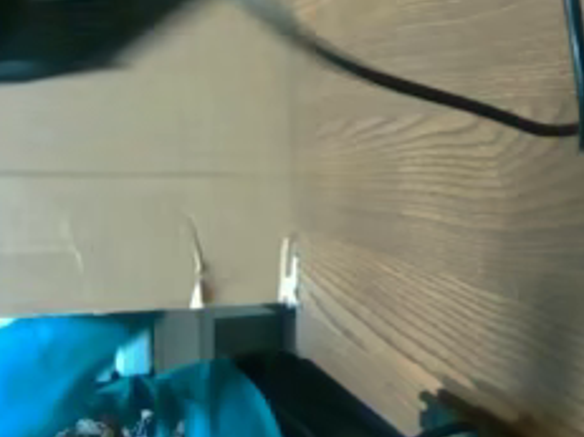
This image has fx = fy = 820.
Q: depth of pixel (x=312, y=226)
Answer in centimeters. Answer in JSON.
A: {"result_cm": 92.1}
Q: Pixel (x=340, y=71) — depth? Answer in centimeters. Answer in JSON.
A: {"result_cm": 81.9}
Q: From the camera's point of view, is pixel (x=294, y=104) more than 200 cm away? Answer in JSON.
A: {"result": false}
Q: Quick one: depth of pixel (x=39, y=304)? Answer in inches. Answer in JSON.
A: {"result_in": 36.9}
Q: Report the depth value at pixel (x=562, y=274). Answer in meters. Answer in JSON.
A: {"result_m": 0.451}
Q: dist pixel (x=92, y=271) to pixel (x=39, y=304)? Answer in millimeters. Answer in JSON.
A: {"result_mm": 60}
